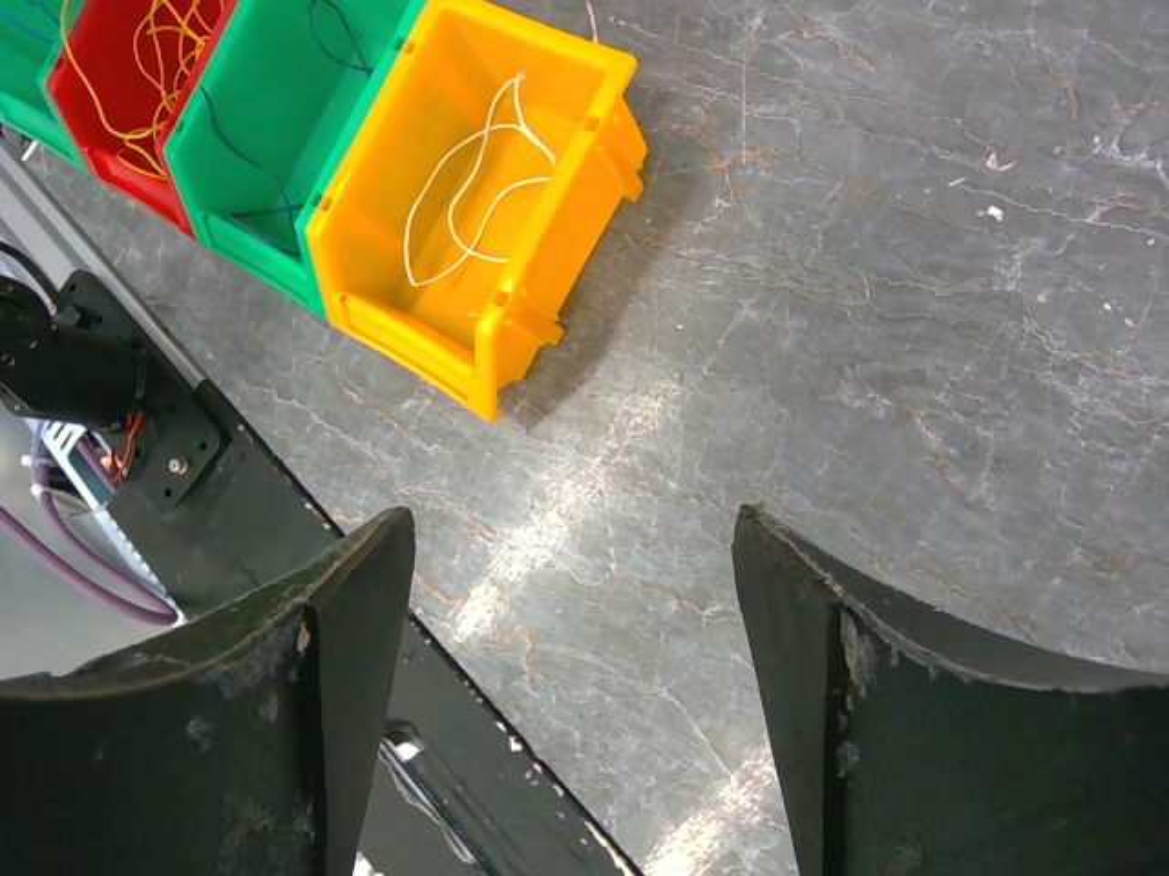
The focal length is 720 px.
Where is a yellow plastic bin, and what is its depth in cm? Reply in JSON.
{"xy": [484, 345], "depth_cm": 32.9}
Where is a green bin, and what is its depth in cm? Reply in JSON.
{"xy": [294, 77], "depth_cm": 43.2}
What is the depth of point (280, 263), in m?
0.41
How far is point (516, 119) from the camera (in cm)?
40.7
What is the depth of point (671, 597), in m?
0.36
